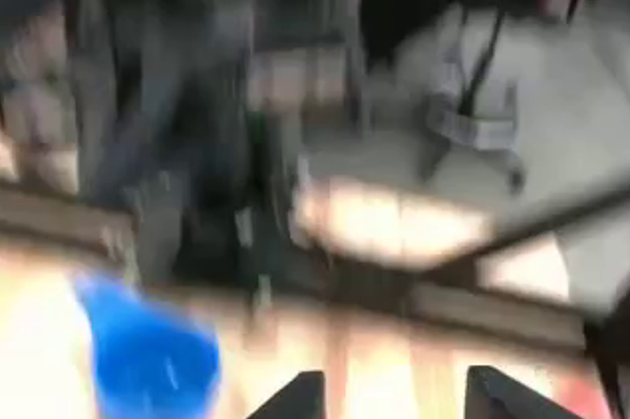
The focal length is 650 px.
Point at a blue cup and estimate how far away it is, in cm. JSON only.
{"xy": [156, 356], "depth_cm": 42.9}
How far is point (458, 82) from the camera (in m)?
2.61
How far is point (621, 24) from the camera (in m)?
3.86
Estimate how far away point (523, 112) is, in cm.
273.6
